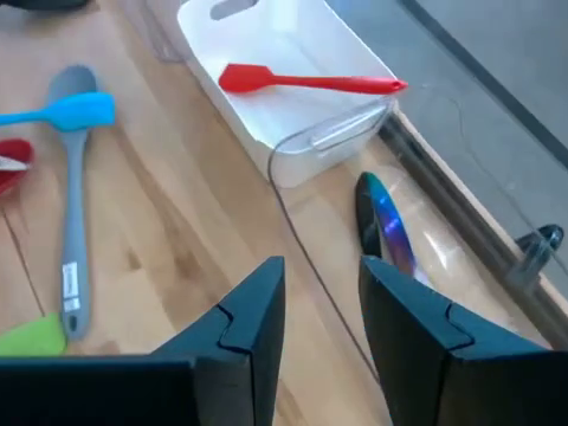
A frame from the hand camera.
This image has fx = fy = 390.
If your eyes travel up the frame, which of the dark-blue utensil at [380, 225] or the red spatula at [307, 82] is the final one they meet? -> the red spatula
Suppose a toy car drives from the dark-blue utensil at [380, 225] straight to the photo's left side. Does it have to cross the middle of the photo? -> yes
